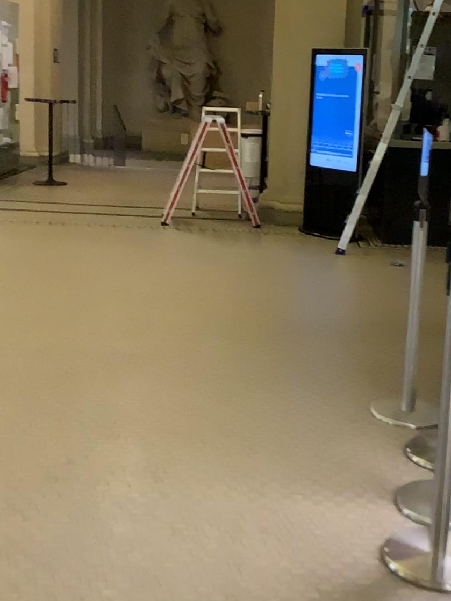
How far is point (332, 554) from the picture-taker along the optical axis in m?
2.81

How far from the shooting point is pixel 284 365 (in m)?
4.53

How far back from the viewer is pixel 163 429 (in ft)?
12.1

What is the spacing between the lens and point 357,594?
2.61 m

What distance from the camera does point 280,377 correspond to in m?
4.36

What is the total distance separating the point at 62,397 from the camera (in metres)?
4.01

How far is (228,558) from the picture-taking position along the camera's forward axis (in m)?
2.77

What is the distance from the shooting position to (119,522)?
296 centimetres

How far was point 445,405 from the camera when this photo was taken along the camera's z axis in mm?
3576
